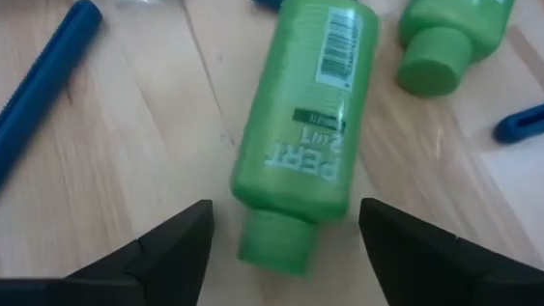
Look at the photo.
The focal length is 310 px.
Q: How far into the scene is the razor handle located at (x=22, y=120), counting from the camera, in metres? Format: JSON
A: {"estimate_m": 0.111}
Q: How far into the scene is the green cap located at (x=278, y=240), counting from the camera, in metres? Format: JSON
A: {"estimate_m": 0.087}
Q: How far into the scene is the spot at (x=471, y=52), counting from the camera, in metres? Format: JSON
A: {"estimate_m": 0.119}
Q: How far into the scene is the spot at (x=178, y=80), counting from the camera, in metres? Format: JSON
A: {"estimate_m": 0.128}
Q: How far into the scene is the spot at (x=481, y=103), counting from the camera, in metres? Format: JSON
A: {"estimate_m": 0.136}
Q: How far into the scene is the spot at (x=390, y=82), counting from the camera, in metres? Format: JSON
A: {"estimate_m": 0.136}
